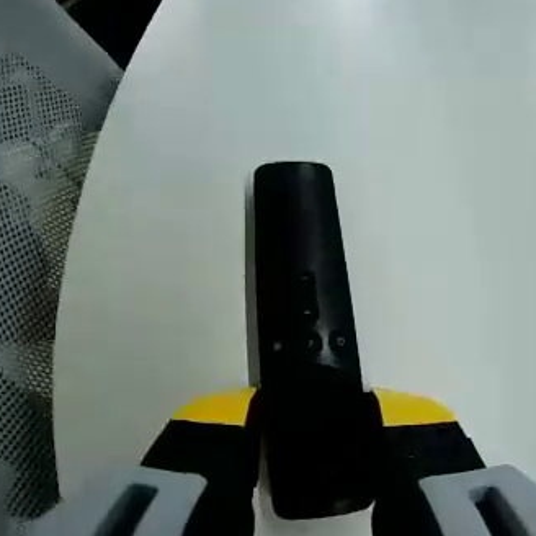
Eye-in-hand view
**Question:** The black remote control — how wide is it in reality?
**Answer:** 3.6 centimeters.

